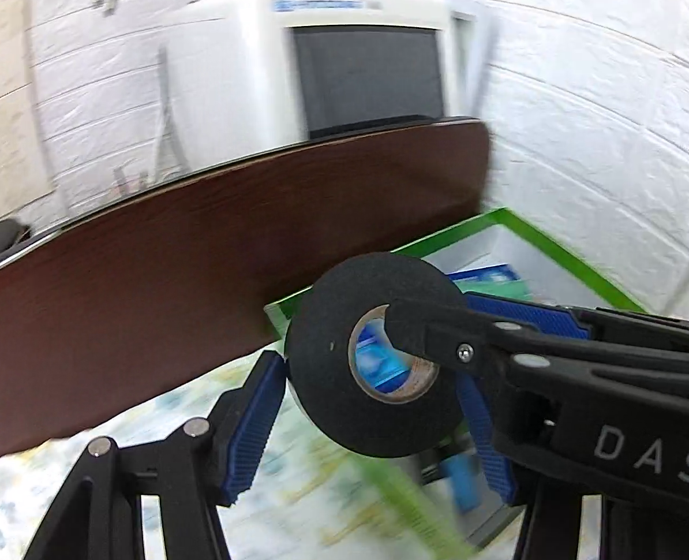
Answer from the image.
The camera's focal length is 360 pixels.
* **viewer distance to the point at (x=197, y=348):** 21 cm
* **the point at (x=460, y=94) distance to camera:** 29 cm
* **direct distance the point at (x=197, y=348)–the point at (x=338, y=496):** 14 cm
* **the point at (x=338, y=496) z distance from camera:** 21 cm
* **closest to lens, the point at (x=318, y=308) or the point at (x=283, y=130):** The point at (x=318, y=308)
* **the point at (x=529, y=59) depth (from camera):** 24 cm
